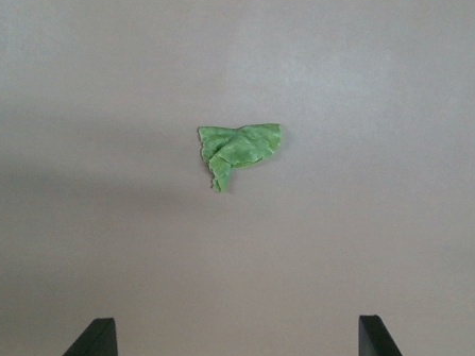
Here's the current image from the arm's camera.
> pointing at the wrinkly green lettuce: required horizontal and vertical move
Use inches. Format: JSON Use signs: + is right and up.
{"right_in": -1.0, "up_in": 1.7}
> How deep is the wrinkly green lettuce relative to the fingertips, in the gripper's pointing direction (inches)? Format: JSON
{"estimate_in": 15.9}
